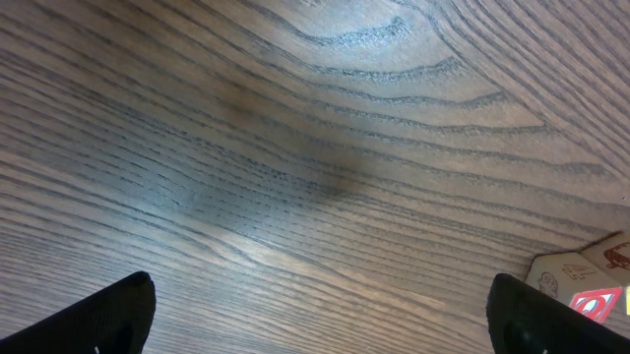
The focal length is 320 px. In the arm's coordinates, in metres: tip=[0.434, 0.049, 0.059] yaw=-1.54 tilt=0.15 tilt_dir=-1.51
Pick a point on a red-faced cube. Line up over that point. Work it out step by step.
Red-faced cube: pixel (563, 275)
Spot straight below the gripper: (294, 187)
Offset right in the image ~ 0.155 m
Offset up in the image ~ -0.060 m
Image right, in the arm's axes = (cos(yaw), sin(yaw)) = (cos(-1.54), sin(-1.54)) = (0.031, -1.000)
Image up, in the arm's axes = (-sin(yaw), cos(yaw)) = (1.000, 0.031)
Move = offset right * image right + offset up * image up = 0.155 * (0.031, -1.000) + (-0.060) * (1.000, 0.031) = (-0.055, -0.157) m
New position = tip + move = (0.434, 0.049) + (-0.055, -0.157) = (0.379, -0.108) m
Length of the move = sqrt((-0.055)**2 + (-0.157)**2) = 0.166 m
Lined up before moving (within 0.02 m)? 0.166 >= 0.02, so no
